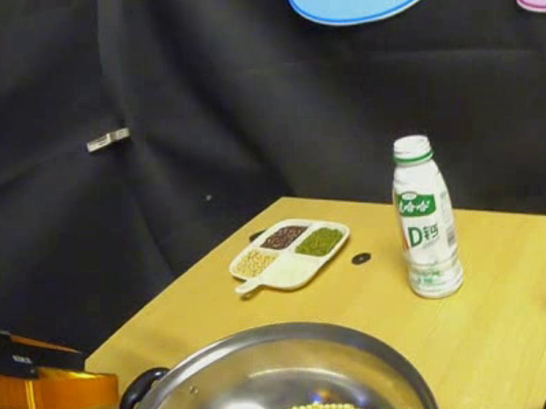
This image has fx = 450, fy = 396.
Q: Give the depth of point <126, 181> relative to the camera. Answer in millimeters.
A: 998 millimeters
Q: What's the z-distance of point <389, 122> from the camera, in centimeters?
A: 75.5 centimeters
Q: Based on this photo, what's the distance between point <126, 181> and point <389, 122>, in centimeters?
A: 61.7 centimeters
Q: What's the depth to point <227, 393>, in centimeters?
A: 37.6 centimeters
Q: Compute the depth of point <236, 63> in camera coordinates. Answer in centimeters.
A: 81.2 centimeters
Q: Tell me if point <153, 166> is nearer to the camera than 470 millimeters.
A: nope
